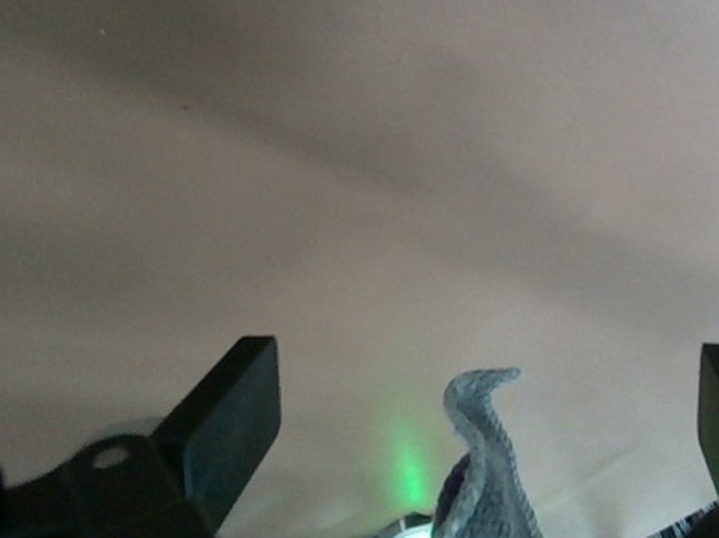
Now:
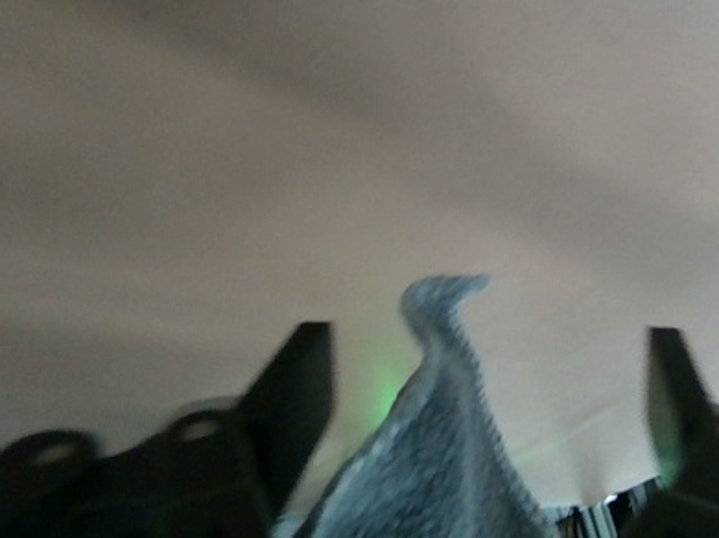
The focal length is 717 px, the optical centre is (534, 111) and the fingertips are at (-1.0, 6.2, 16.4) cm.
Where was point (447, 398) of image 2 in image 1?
[495, 492]
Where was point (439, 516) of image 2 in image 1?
out of view
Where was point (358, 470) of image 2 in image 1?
out of view
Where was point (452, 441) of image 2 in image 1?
[501, 531]
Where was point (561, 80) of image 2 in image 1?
[569, 146]
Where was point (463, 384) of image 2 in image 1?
[503, 470]
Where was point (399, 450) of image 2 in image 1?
out of view
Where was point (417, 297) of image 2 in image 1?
[457, 391]
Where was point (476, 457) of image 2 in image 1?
out of view
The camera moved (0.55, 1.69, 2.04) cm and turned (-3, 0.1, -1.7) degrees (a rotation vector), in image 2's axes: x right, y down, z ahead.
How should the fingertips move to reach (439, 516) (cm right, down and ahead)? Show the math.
In image 1: out of view, so can't triangulate
Depth ≈ 17.4 cm
Right of the camera ≈ -2.3 cm
Down from the camera ≈ 10.0 cm
From the fingertips = (right, down, depth) - fingertips = (-2.3, 10.0, 17.4) - (-1.0, 6.2, 16.4) = (-1.3, 3.8, 1.0) cm
Between the fingers? no
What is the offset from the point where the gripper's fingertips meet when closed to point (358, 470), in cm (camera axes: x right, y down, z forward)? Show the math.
In image 1: out of view, so can't triangulate
Depth ≈ 16.3 cm
Right of the camera = (x - centre x) * depth / focal length = (358 - 534) * 16.3 / 717 = -4.0 cm
Down from the camera = (y - centre y) * depth / focal length = (470 - 111) * 16.3 / 717 = 8.2 cm
From the fingertips = (right, down, depth) - fingertips = (-4.0, 8.2, 16.3) - (-1.0, 6.2, 16.4) = (-3.0, 2.0, -0.1) cm
Between the fingers? no
